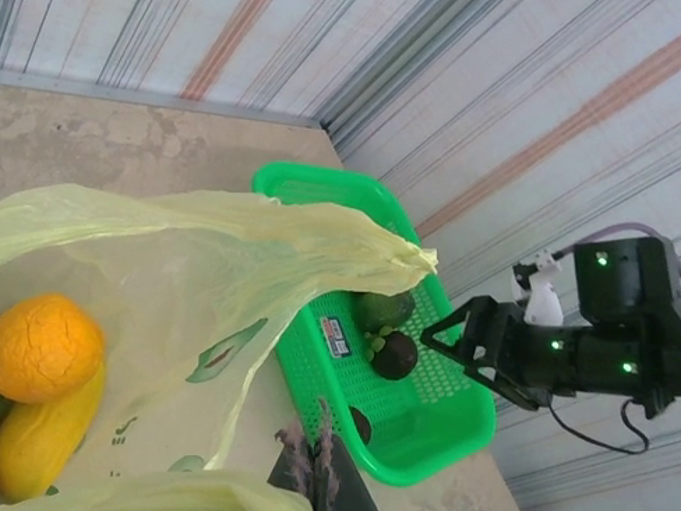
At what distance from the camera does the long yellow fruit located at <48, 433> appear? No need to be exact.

Looking through the camera, the long yellow fruit located at <48, 433> is about 358 millimetres away.

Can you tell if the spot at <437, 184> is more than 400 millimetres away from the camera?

Yes.

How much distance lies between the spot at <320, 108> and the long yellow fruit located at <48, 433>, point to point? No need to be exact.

The long yellow fruit located at <48, 433> lies at a distance from the spot at <320, 108> of about 726 millimetres.

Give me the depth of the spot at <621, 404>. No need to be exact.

The depth of the spot at <621, 404> is 730 millimetres.

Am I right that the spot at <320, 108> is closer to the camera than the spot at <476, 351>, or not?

No.

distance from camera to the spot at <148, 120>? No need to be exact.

As far as I can tell, the spot at <148, 120> is 660 millimetres from the camera.

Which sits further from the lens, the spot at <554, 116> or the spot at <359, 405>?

Comparing the spot at <554, 116> and the spot at <359, 405>, the more distant object is the spot at <554, 116>.

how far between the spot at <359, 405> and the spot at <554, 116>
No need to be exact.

As the crow flies, the spot at <359, 405> to the spot at <554, 116> is 474 millimetres.

